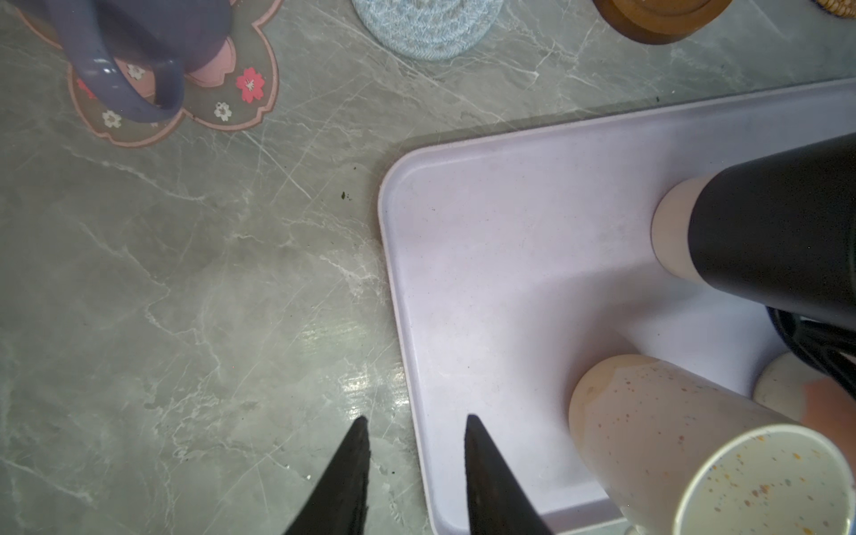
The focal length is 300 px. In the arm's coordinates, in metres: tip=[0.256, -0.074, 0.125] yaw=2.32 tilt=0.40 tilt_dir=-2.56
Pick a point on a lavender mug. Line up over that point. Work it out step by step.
Lavender mug: at (167, 36)
Going straight down, the gripper lands at: (403, 334)
Offset right in the picture ≈ -0.117 m
Offset up in the picture ≈ 0.151 m
Picture right, in the arm's axes = (cos(yaw), sin(yaw)) = (cos(2.32), sin(2.32)) = (-0.681, 0.732)
Picture up, in the arm's axes = (-sin(yaw), cos(yaw)) = (-0.732, -0.681)
Move = offset right · picture right + offset up · picture up = -0.117 · (-0.681, 0.732) + 0.151 · (-0.732, -0.681) = (-0.031, -0.188) m
Goal = tip + move = (0.256, -0.074) + (-0.031, -0.188) = (0.225, -0.262) m
Distance to move = √((-0.031)² + (-0.188)²) = 0.191 m
Lined up before the move (within 0.02 m)? 0.191 ≥ 0.02, so no
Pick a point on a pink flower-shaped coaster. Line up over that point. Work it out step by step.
Pink flower-shaped coaster: at (230, 92)
Going straight down, the gripper lands at: (403, 334)
Offset right in the picture ≈ -0.106 m
Offset up in the picture ≈ 0.143 m
Picture right, in the arm's axes = (cos(yaw), sin(yaw)) = (cos(2.32), sin(2.32)) = (-0.681, 0.732)
Picture up, in the arm's axes = (-sin(yaw), cos(yaw)) = (-0.732, -0.681)
Move = offset right · picture right + offset up · picture up = -0.106 · (-0.681, 0.732) + 0.143 · (-0.732, -0.681) = (-0.032, -0.175) m
Goal = tip + move = (0.256, -0.074) + (-0.032, -0.175) = (0.224, -0.249) m
Distance to move = √((-0.032)² + (-0.175)²) = 0.178 m
Lined up before the move (within 0.02 m)? 0.178 ≥ 0.02, so no
